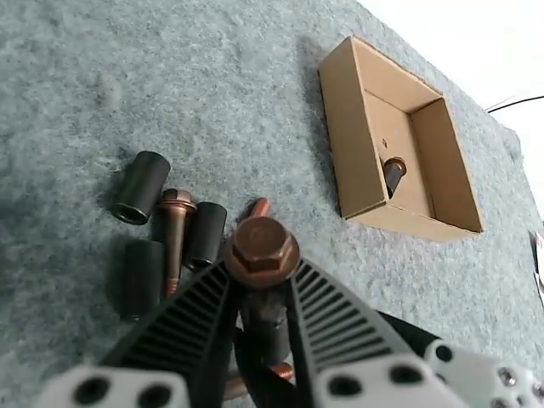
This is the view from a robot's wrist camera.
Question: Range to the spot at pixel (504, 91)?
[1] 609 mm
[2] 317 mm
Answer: 1

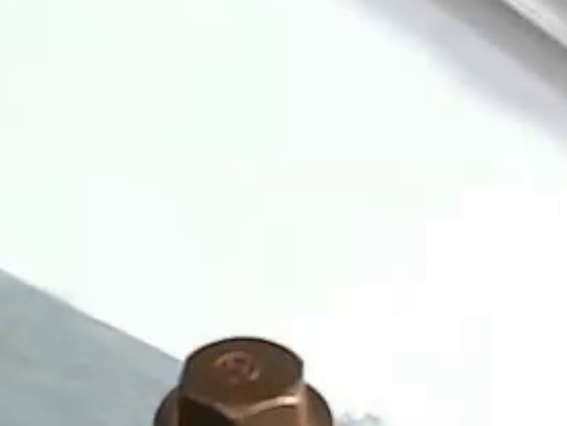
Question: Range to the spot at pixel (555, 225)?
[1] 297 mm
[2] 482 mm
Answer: 2

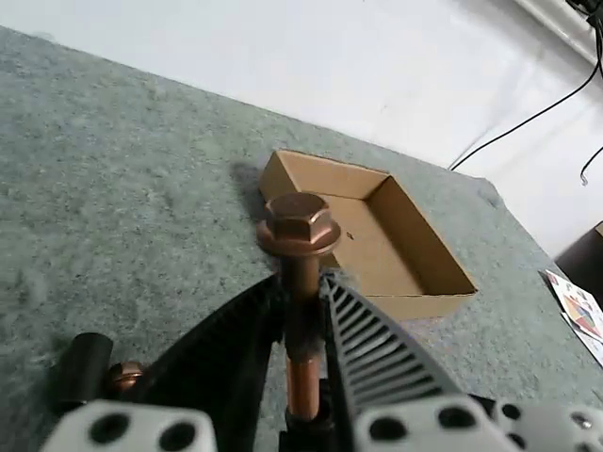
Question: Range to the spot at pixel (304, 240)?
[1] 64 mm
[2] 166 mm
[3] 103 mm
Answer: 3

